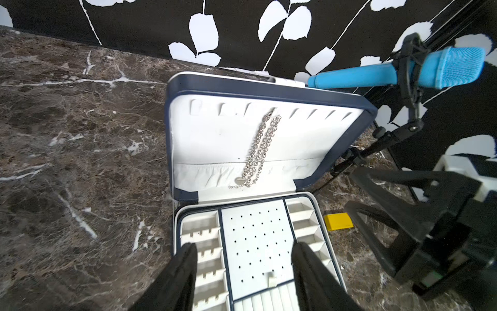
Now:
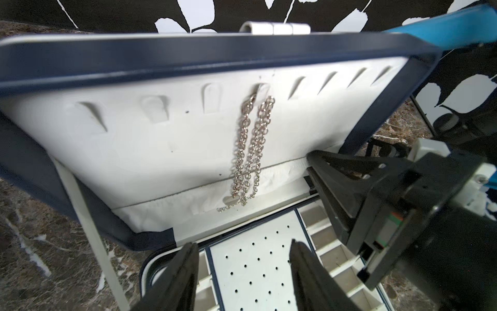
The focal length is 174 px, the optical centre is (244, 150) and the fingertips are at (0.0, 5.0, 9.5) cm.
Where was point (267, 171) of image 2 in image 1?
[268, 163]
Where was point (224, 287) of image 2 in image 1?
[228, 237]
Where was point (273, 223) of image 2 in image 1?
[267, 204]
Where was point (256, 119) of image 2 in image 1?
[269, 126]
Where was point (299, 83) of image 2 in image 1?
[295, 111]
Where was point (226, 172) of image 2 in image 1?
[243, 158]
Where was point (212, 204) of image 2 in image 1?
[227, 180]
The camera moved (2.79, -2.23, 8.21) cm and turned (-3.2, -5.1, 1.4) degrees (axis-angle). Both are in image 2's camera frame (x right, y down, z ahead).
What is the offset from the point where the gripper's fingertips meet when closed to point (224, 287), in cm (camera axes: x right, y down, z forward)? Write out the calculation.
In image 1: (228, 237)
Lens distortion: small
Without the rotation = (228, 237) rotated by (3.2, 5.1, -1.4) degrees = (246, 225)
Disparity in y = 225 − 287 = -62 px
Pixels from centre = 225 − 150 = 75 px
Depth = (focal length × move down − pixels from centre × move ahead) ÷ disparity = (174 × (-2.23) − 75 × 8.21) ÷ (-62) = (-388.02 − 615.75) ÷ (-62) = -1003.77 ÷ (-62) = 16.2 cm
Right of the camera ≈ -1.8 cm
Down from the camera ≈ 11.9 cm
Offset = (right, down, depth) − fingertips = (-1.8, 11.9, 16.2) − (0.0, 5.0, 9.5) = (-1.8, 6.9, 6.7) cm
Between the fingers? no
